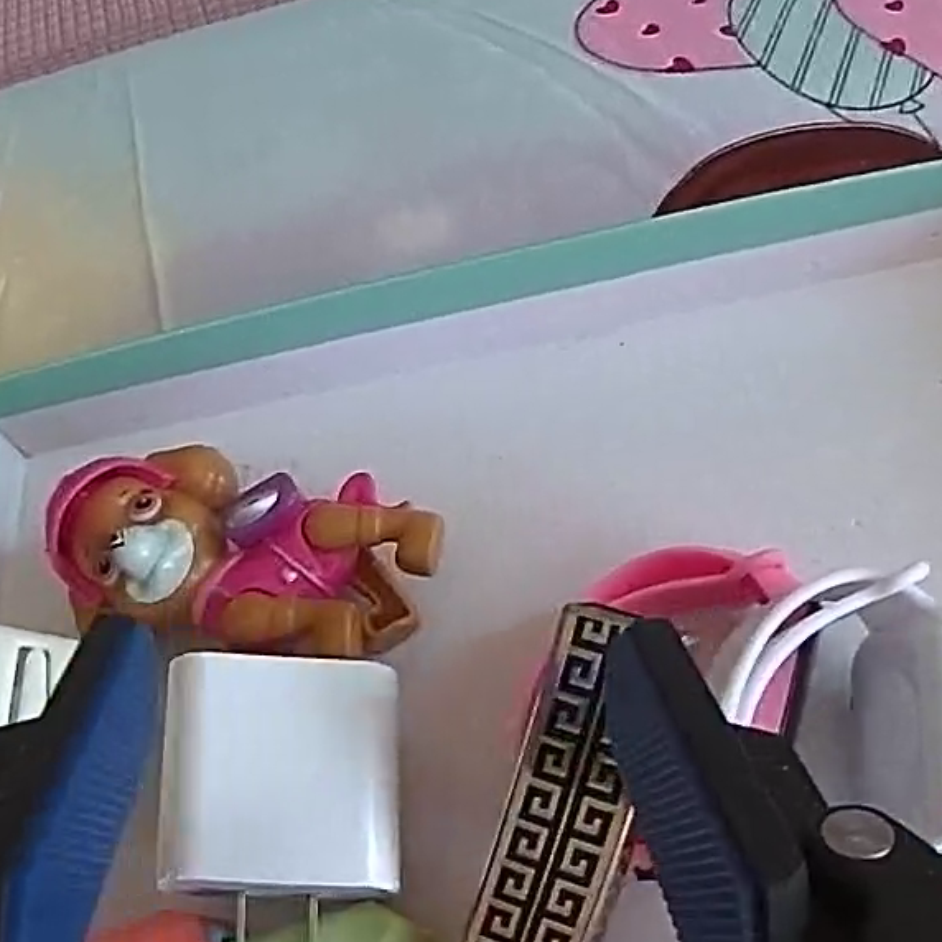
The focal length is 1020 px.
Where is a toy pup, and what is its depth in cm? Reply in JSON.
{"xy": [157, 542], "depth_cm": 19.3}
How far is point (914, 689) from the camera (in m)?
0.140
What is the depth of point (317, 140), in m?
0.302
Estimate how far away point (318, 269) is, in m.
0.271
